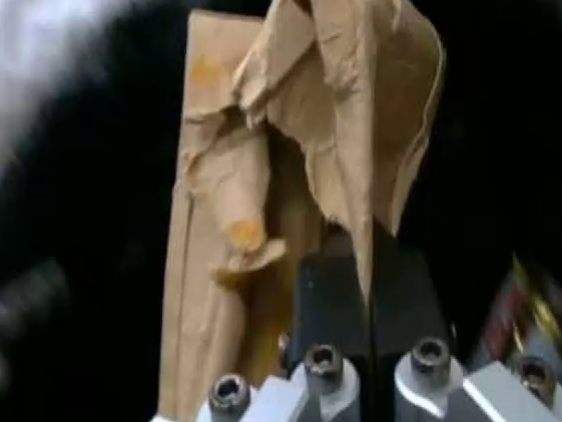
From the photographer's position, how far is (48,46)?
1.590ft

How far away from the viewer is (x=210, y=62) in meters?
0.142

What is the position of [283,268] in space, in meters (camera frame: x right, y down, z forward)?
(0.001, 0.011, 0.134)

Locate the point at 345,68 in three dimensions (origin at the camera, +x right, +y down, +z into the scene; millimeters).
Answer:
(15, -25, 115)

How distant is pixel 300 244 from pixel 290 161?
0.056ft

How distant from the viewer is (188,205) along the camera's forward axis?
0.138 m

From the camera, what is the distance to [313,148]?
0.412 feet

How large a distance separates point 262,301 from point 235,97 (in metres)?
0.042

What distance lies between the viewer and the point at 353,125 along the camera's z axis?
0.375ft

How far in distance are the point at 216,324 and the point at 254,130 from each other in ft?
0.131

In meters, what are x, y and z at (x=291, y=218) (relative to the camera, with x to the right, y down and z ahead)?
(0.003, 0.001, 0.135)

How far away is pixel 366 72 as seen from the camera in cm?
11.4

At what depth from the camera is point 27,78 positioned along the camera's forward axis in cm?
48.4

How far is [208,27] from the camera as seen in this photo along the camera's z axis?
0.145 meters

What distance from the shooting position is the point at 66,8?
19.13 inches
